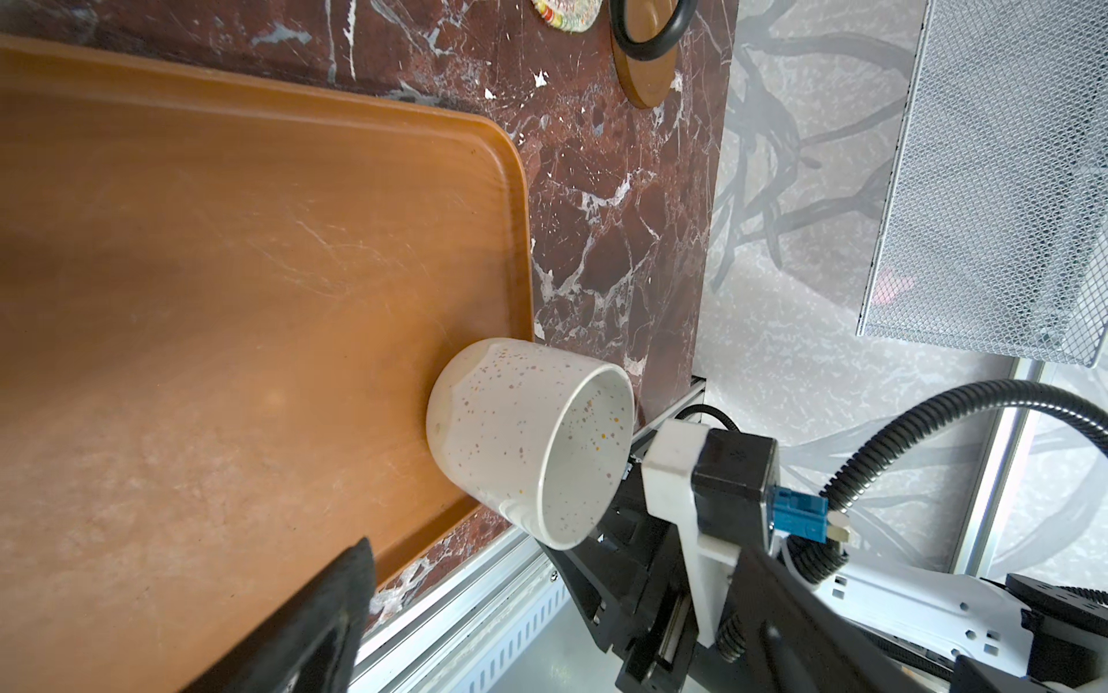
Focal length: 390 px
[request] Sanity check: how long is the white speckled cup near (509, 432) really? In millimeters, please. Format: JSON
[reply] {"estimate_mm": 116}
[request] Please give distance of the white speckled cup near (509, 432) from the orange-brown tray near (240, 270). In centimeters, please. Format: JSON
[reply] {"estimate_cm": 12.0}
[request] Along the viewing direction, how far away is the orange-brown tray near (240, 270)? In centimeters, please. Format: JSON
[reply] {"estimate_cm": 14.8}
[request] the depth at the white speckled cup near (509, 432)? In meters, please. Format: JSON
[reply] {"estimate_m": 0.170}
